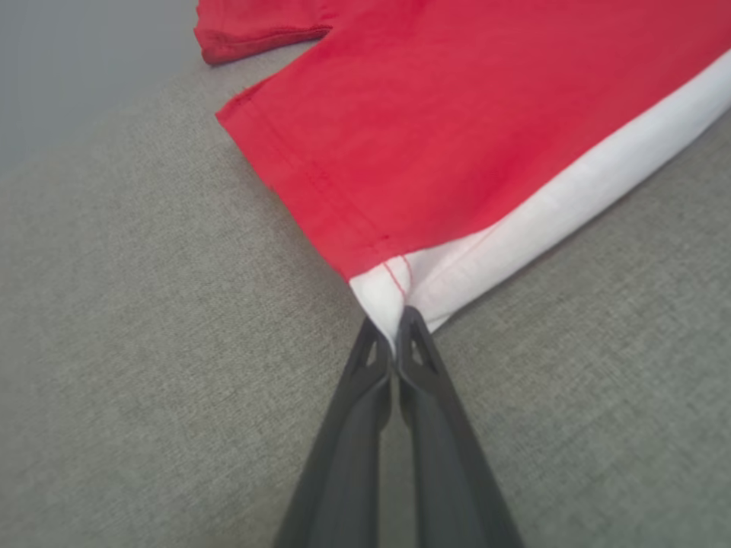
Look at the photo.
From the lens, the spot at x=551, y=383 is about 0.105 m away.
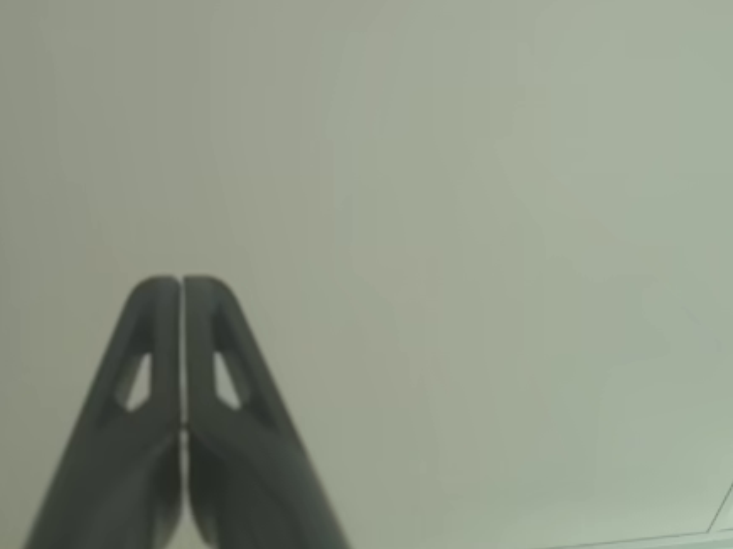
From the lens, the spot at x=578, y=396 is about 1.025 m away.
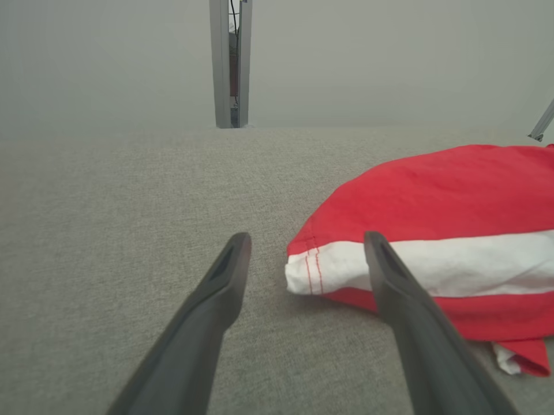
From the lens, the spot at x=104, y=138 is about 0.309 m away.
